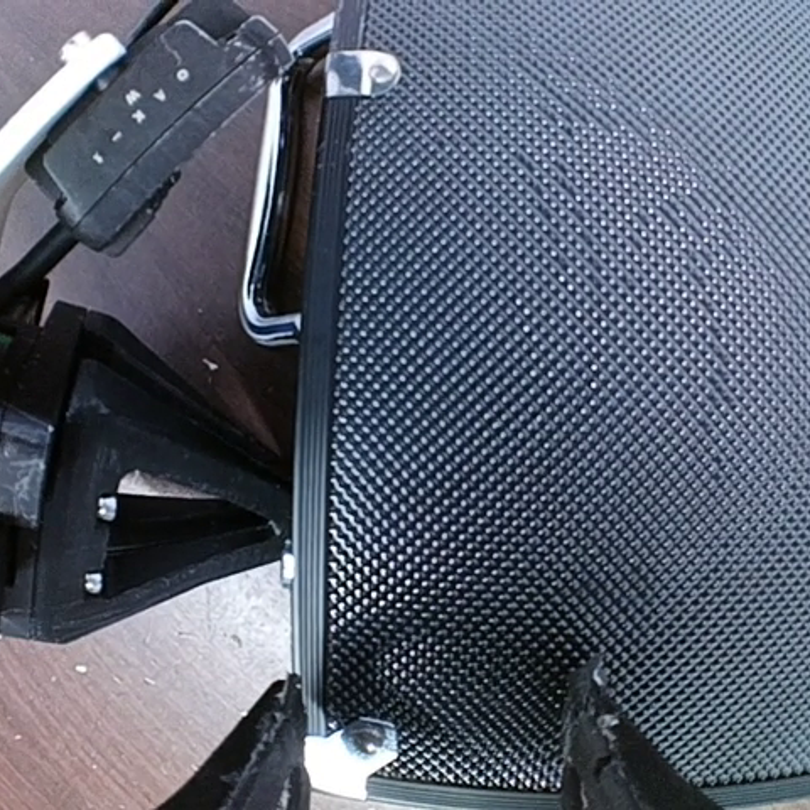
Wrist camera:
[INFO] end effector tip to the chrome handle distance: 10.7 cm
